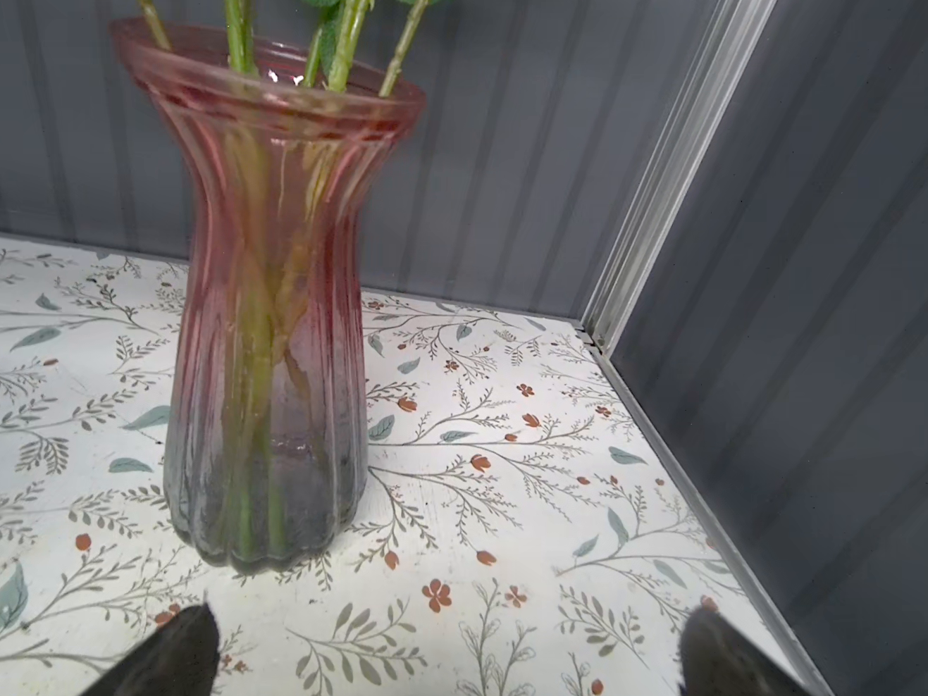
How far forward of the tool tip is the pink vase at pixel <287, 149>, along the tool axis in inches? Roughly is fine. 4
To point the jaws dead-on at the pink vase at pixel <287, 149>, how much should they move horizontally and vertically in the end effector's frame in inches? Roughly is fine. left: 2 / up: 3
